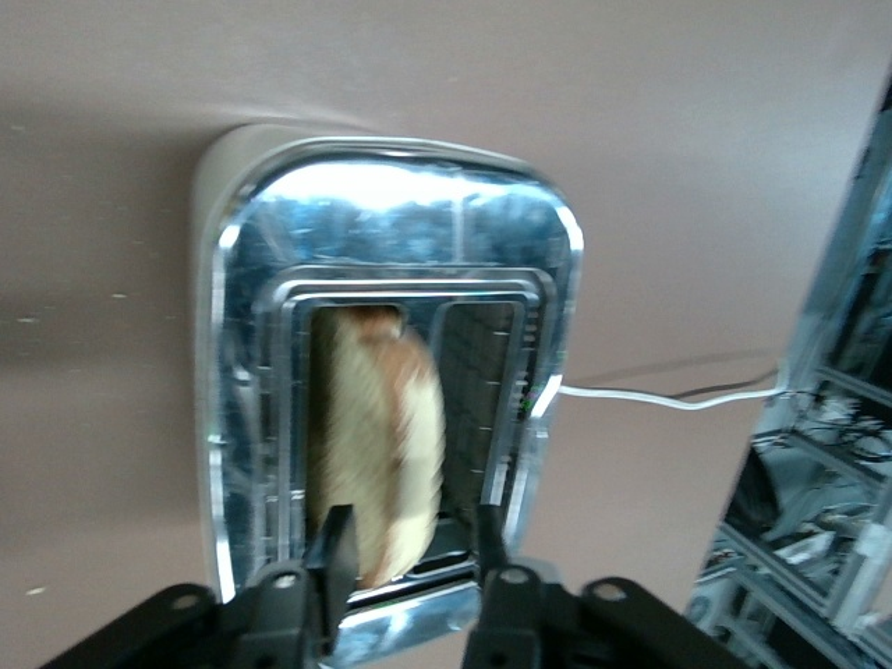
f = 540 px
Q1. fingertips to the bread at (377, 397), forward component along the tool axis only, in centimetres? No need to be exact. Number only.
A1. 3

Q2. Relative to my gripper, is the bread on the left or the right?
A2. left

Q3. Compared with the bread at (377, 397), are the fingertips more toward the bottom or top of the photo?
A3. bottom

